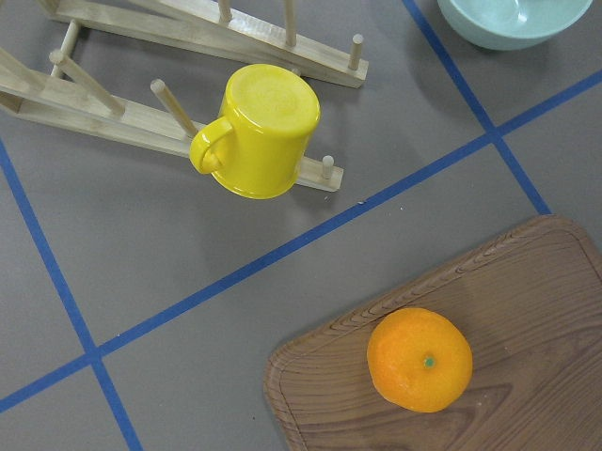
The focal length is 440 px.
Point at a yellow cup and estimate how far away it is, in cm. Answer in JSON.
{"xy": [251, 147], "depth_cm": 28.8}
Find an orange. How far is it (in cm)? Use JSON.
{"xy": [419, 356], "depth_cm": 30.0}
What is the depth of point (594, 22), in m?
0.408
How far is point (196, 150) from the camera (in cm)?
28.7
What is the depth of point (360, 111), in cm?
39.9
